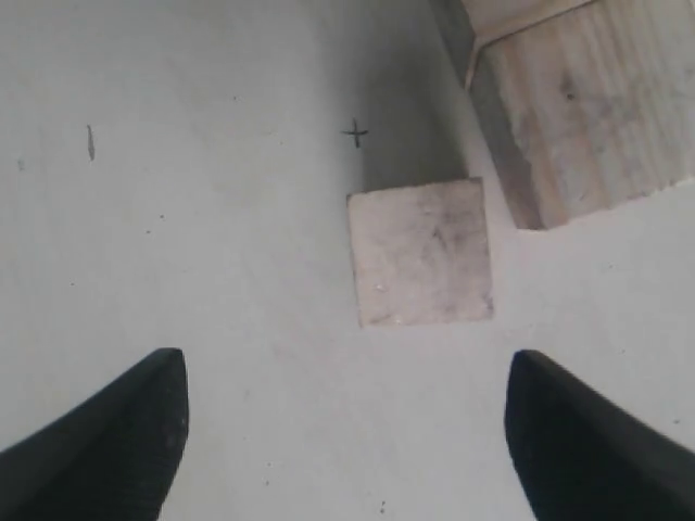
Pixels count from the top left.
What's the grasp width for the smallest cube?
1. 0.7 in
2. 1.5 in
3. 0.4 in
2
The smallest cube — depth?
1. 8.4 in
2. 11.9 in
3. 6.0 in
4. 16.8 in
3
